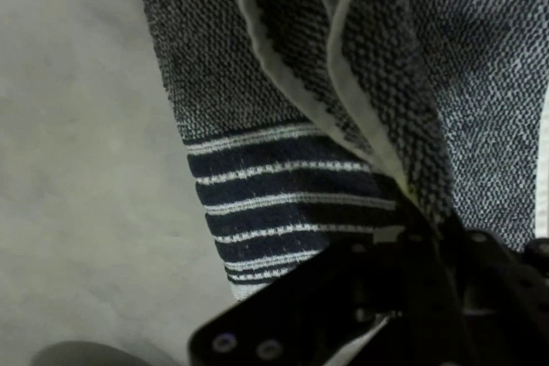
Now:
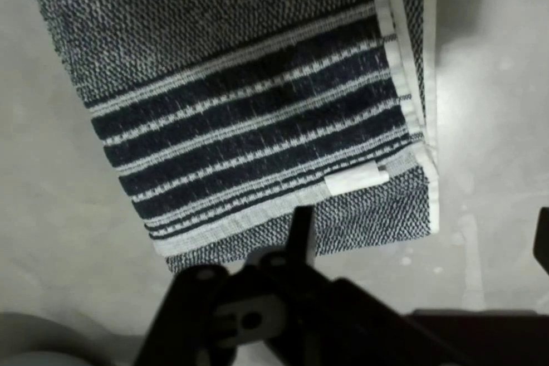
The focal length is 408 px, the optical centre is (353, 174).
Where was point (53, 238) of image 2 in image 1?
[133, 269]
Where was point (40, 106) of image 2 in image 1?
[135, 138]
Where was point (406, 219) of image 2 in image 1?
hidden
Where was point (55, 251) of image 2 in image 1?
[134, 282]
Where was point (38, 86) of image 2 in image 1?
[135, 118]
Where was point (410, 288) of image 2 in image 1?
hidden
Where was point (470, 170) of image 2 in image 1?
out of view
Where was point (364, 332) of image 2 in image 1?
on the gripper
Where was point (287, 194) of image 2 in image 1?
hidden
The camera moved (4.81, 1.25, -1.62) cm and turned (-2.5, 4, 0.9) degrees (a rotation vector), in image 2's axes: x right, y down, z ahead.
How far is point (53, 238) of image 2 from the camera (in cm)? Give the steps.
Same point in image 1: (133, 269)
Lens distortion: small
Corrected for the turn = (133, 269) rotated by (2.5, -4, -0.9) degrees = (99, 258)
Parallax in x = 99 − 53 = 46 px
Pixels from centre = 99 − 353 = -254 px
Depth = (focal length × move right − pixels from centre × move ahead) ÷ parallax = (408 × 4.81 − (-254) × (-1.62)) ÷ 46 = (1962.48 − 411.48) ÷ 46 = 1551 ÷ 46 = 33.7 cm
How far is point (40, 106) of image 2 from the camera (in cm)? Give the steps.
Same point in image 1: (135, 138)
Lens distortion: small
Corrected for the turn = (135, 138) rotated by (2.5, -4, -0.9) degrees = (95, 122)
Parallax in x = 95 − 40 = 55 px
Pixels from centre = 95 − 353 = -258 px
Depth = (focal length × move right − pixels from centre × move ahead) ÷ parallax = (408 × 4.81 − (-258) × (-1.62)) ÷ 55 = (1962.48 − 417.96) ÷ 55 = 1544.52 ÷ 55 = 28.1 cm
